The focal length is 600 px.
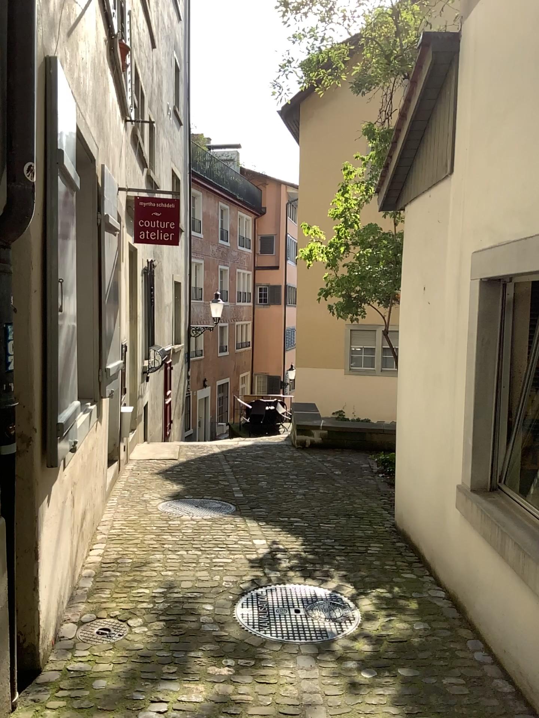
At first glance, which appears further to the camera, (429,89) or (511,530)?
(429,89)

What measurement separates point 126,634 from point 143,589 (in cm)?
55

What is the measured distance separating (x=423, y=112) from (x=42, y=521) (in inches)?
142

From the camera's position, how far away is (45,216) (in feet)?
8.20

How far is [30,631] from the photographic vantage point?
252 centimetres

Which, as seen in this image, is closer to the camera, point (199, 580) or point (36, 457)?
point (36, 457)

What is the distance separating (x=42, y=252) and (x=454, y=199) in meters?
2.35

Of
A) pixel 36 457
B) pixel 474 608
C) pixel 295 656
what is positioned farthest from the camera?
pixel 474 608

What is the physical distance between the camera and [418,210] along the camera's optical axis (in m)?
4.52

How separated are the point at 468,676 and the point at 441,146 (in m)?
3.00

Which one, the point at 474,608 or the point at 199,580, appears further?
the point at 199,580

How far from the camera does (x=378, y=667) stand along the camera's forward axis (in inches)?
109

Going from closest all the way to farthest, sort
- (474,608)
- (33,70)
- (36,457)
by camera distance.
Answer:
(33,70) < (36,457) < (474,608)

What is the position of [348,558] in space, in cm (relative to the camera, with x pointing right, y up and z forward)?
(54, -142, 421)

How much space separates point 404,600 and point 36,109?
314 cm

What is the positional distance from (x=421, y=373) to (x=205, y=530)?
2061 millimetres

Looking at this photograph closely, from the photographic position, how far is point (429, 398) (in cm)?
406

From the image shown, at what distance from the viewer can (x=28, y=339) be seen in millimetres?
2475

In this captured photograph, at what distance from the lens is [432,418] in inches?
157

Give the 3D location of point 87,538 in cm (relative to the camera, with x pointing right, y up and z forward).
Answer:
(-128, -127, 418)

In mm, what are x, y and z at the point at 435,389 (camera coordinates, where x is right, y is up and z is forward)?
(1080, -217, 3930)

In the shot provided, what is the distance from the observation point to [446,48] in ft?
12.3

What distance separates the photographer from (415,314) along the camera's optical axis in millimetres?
4570
